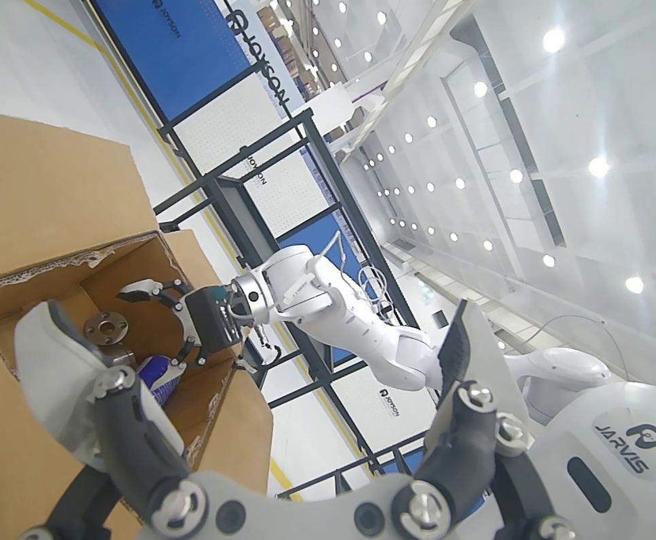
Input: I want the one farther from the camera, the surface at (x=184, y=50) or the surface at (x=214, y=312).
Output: the surface at (x=184, y=50)
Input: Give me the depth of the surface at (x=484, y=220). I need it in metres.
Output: approx. 6.4 meters
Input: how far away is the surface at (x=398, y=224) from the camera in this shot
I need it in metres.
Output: approx. 6.9 meters
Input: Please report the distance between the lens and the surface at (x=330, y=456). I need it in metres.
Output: approx. 2.7 meters
